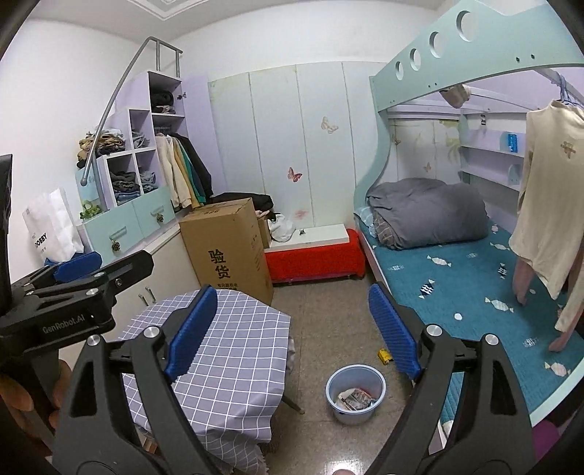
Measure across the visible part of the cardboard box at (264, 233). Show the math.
True size ≈ 24.9 cm
Endpoints: (261, 217), (268, 248)
Apparent size = sqrt((268 - 261)^2 + (248 - 217)^2) = 32 px
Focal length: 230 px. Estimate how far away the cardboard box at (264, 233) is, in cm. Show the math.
Depth = focal length * true size / apparent size = 230 * 24.9 / 32 = 179.0 cm
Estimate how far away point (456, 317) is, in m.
0.717
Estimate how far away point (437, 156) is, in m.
1.696
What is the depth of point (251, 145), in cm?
182.3
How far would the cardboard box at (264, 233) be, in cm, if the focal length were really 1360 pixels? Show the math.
Depth = focal length * true size / apparent size = 1360 * 24.9 / 32 = 1058.2 cm
